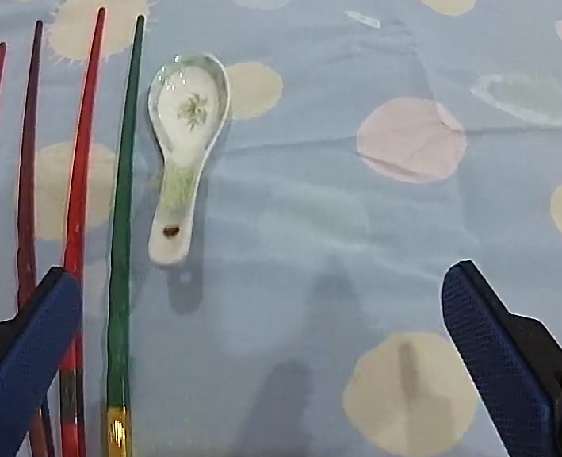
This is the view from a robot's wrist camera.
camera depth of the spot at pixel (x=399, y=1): 9.7 in
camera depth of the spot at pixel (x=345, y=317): 6.9 in
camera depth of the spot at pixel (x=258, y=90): 8.7 in
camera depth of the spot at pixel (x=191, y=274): 7.2 in
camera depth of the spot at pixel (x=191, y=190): 7.8 in
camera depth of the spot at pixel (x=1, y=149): 8.3 in
